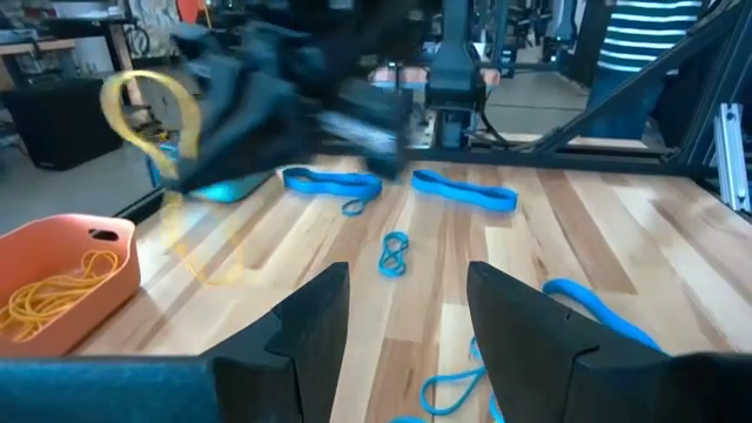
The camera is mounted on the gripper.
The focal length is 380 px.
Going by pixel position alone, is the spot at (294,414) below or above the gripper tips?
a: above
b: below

b: below

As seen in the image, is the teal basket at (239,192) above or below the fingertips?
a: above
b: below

a: above

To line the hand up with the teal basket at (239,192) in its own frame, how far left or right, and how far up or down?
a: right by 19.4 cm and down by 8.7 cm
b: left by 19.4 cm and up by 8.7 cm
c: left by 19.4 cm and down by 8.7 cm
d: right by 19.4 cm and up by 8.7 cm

c: left by 19.4 cm and down by 8.7 cm

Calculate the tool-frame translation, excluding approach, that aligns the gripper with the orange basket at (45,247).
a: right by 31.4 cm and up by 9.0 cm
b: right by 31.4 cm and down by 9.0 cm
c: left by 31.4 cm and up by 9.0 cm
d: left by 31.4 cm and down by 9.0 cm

d: left by 31.4 cm and down by 9.0 cm

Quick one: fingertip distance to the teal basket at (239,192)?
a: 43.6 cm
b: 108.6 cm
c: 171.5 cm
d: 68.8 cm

a: 43.6 cm

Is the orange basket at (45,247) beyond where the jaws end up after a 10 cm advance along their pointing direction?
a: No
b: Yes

b: Yes

